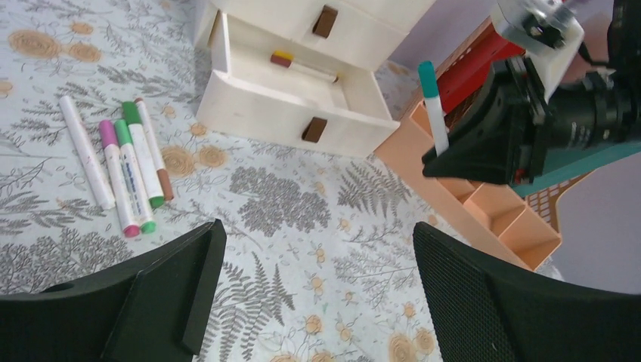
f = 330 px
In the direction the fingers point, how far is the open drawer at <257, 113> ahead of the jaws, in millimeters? 223 mm
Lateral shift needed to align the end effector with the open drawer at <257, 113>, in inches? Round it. 3 in left
